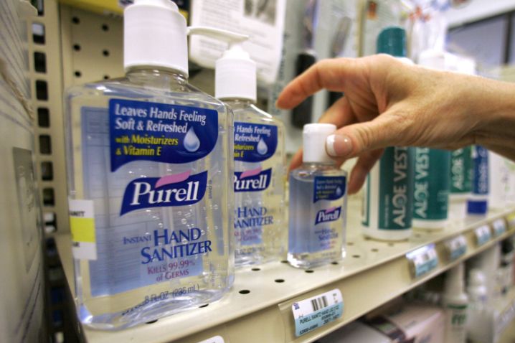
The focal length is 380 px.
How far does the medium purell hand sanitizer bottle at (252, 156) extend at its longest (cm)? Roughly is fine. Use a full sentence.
At full length, the medium purell hand sanitizer bottle at (252, 156) measures close to 17 centimeters.
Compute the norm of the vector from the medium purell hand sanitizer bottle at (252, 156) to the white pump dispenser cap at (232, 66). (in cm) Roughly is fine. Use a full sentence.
The straight-line distance between the medium purell hand sanitizer bottle at (252, 156) and the white pump dispenser cap at (232, 66) is 6 centimeters.
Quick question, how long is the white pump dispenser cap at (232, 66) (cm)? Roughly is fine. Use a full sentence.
The overall length of the white pump dispenser cap at (232, 66) works out to 5 centimeters.
